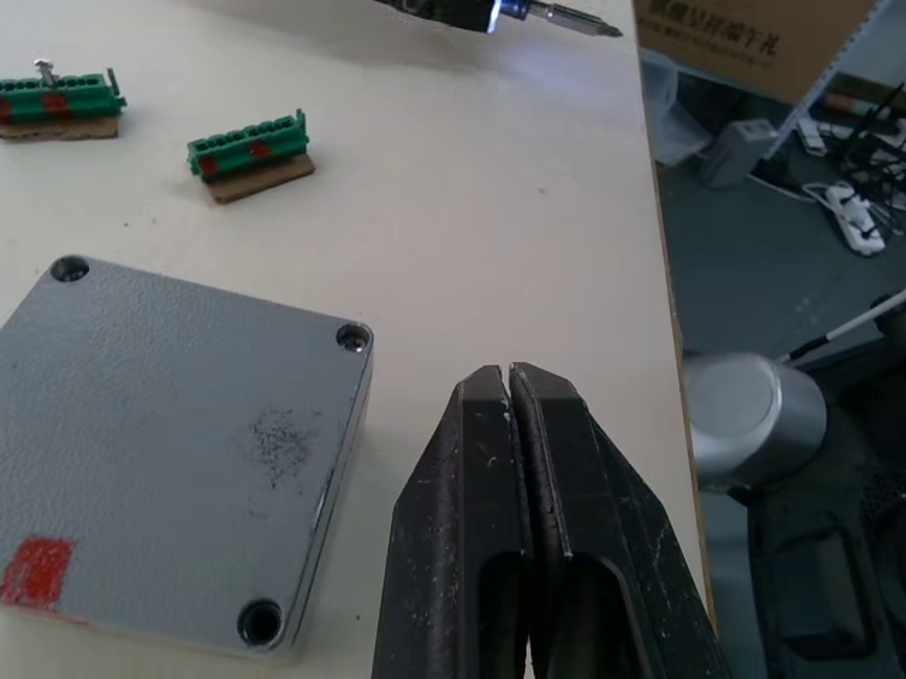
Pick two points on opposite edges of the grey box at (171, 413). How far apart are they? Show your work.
True span: about 7.3 cm
Opposite edges: (120, 630), (202, 287)
Span in pixels = sqrt((202 - 120)^2 + (630 - 287)^2) = 353 px
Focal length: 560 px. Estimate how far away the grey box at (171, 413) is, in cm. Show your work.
Distance from the camera = focal length * true span / span in pixels = 560 * 7.3 / 353 = 11.6 cm
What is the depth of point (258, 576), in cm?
10.4
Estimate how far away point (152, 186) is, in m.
0.22
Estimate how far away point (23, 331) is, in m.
0.12
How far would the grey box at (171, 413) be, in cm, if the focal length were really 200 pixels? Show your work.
Distance from the camera = focal length * true span / span in pixels = 200 * 7.3 / 353 = 4.1 cm
